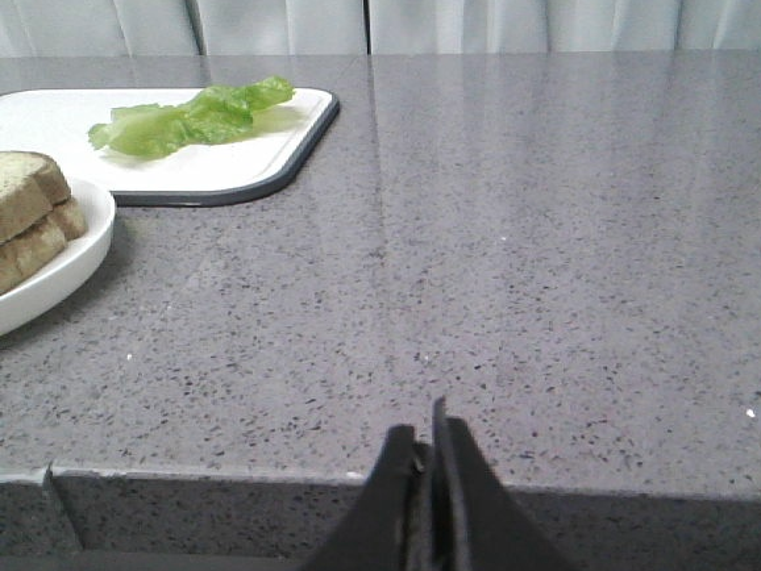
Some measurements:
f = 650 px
In this picture, the bread at column 42, row 217 is left of the gripper or right?
(a) left
(b) right
a
Which direction, left or right, aligns the end effector with the lettuce at column 150, row 132?
(a) left
(b) right
a
I want to point straight at the lettuce at column 150, row 132. In my camera view, up or down?
(a) down
(b) up
b
Is the plate at column 74, row 265 located at the right of the gripper, in this picture?
(a) Yes
(b) No
b
camera to the plate at column 74, row 265 distance pls
(a) 275 millimeters
(b) 435 millimeters
a
